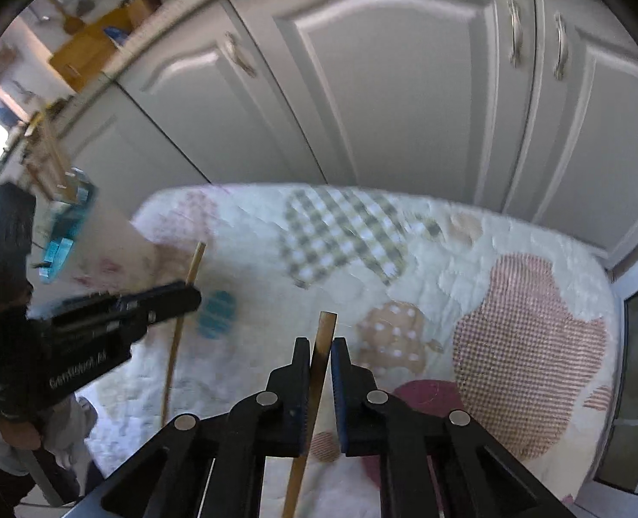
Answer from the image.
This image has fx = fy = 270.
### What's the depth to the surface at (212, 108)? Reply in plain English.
I'd estimate 51.9 cm.

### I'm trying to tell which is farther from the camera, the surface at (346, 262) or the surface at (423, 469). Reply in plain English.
I'd go with the surface at (346, 262).

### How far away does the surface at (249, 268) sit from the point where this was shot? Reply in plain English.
Close to 21.4 cm.

